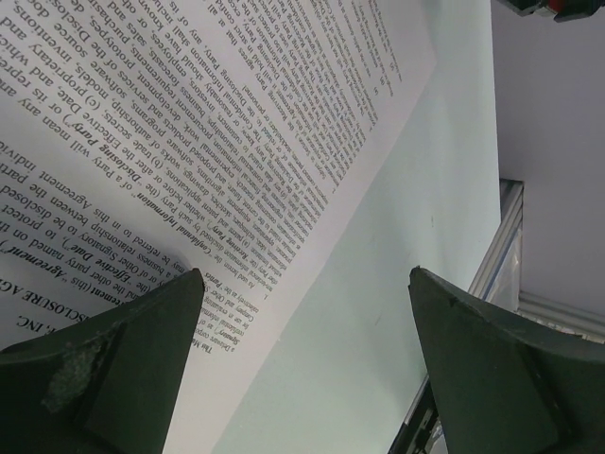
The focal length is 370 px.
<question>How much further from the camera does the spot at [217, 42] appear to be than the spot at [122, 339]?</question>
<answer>1.8 inches.</answer>
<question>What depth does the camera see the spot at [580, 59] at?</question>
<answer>14.6 inches.</answer>
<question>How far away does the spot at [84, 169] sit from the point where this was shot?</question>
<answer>4.4 inches.</answer>
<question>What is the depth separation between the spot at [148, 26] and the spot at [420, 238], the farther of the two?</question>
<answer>7.8 inches.</answer>
